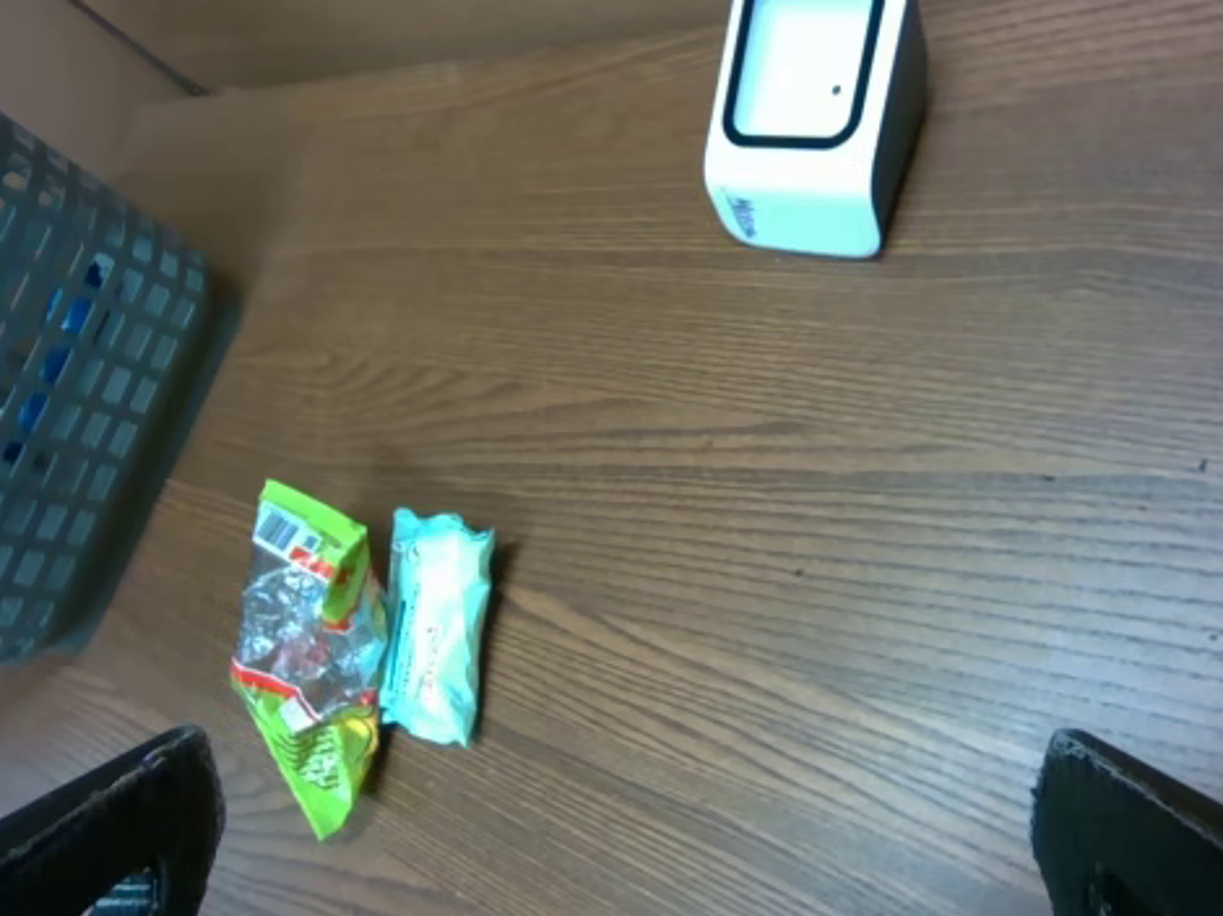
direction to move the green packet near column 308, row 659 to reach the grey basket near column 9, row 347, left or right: left
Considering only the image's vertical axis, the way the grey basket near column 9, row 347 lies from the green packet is up.
